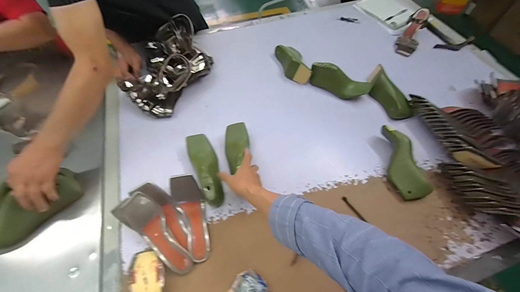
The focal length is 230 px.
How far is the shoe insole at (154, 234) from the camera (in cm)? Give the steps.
Endpoints: (122, 200), (192, 267)
Actual size ≈ 23.3 cm
Size in pixels = √((192 - 122)² + (267 - 200)²) = 97 px
Depth = focal length · actual size / size in pixels = 230 · 23.3 / 97 = 55.2 cm
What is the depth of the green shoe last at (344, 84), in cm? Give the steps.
Endpoints: (312, 65), (368, 92)
Actual size ≈ 22.5 cm
Size in pixels = √((368 - 312)² + (92 - 65)²) = 62 px
Depth = focal length · actual size / size in pixels = 230 · 22.5 / 62 = 83.5 cm
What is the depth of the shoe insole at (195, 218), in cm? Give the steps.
Endpoints: (177, 175), (205, 260)
Actual size ≈ 23.0 cm
Size in pixels = √((205 - 177)² + (260 - 175)²) = 89 px
Depth = focal length · actual size / size in pixels = 230 · 23.0 / 89 = 59.4 cm
